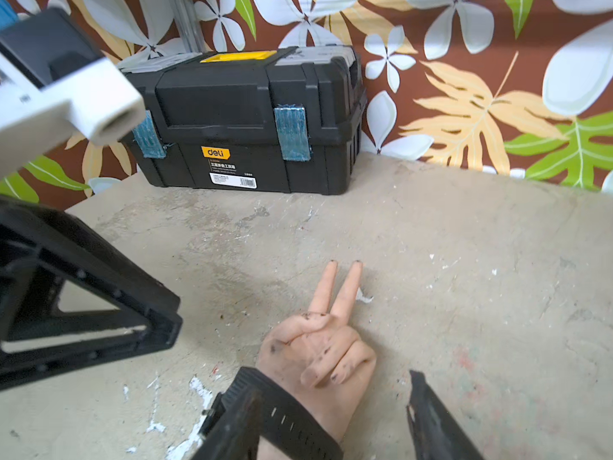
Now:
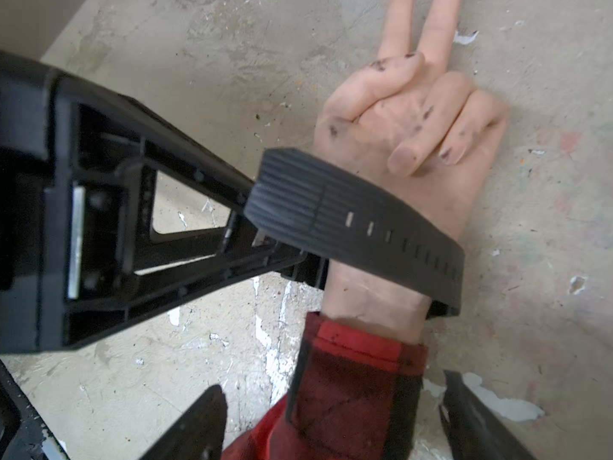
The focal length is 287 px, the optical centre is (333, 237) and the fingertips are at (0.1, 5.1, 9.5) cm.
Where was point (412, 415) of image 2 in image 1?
out of view
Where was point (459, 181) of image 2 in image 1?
[343, 396]
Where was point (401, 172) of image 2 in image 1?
[307, 384]
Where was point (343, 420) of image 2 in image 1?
out of view
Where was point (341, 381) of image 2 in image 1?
out of view
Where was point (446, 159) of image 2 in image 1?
[334, 380]
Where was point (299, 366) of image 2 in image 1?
out of view
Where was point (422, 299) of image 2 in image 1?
out of view
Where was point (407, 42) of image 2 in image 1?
[326, 302]
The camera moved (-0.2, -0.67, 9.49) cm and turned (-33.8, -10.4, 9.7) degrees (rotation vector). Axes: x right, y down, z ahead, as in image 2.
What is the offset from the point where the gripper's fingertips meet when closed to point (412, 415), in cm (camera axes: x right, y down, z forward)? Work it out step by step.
In image 1: out of view, so can't triangulate
Depth by eye: about 11.4 cm
Right of the camera: about 3.1 cm
Down from the camera: about 6.6 cm
From the fingertips = (right, down, depth) - fingertips = (3.1, 6.6, 11.4) - (0.1, 5.1, 9.5) = (3.0, 1.5, 1.9) cm
Between the fingers? no
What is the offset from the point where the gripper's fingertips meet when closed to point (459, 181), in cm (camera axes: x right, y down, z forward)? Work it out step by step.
In image 1: (343, 396)
Lens distortion: small
Corrected for the turn = (343, 396) rotated by (33.8, 10.4, -9.7) degrees = (403, 207)
Disparity in x = 403 - 459 = -56 px
Pixels from centre = 403 - 333 = 70 px
Depth = (focal length * move right - pixels from centre * move ahead) / disparity = (287 * (-0.2) - 70 * 9.49) / (-56) = (-57.4 - 664.3) / (-56) = -721.7 / (-56) = 12.9 cm
Right of the camera: about 5.7 cm
Down from the camera: about -2.3 cm
From the fingertips = (right, down, depth) - fingertips = (5.7, -2.3, 12.9) - (0.1, 5.1, 9.5) = (5.6, -7.4, 3.4) cm
Between the fingers? no
